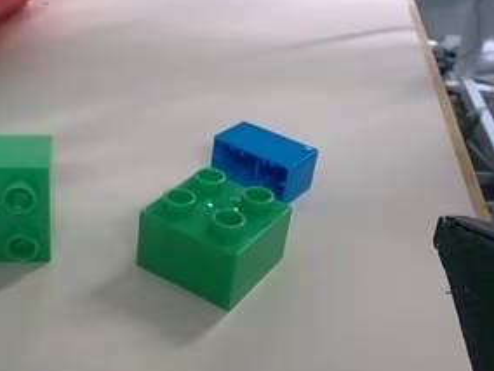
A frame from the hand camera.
distance camera the green block at [213, 236]
A rough figure will do. Tell me briefly.
Maybe 19 cm.
Give your best guess for how wide the green block at [213, 236] is. A rough figure will do. Tell me briefly.
Somewhere near 4 cm.
